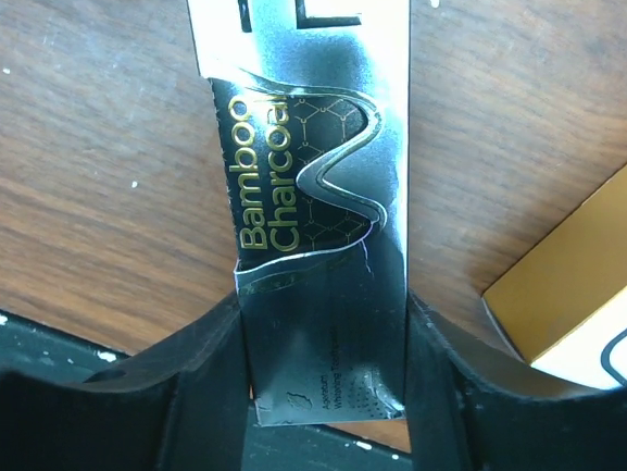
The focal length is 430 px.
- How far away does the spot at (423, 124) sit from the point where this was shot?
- 13.5 cm
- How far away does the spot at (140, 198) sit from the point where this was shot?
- 14.9 cm
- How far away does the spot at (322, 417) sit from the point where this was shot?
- 12.9 cm
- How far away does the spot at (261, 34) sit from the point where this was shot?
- 9.8 cm
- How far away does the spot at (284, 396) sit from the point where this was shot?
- 12.7 cm
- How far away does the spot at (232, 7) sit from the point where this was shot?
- 9.6 cm
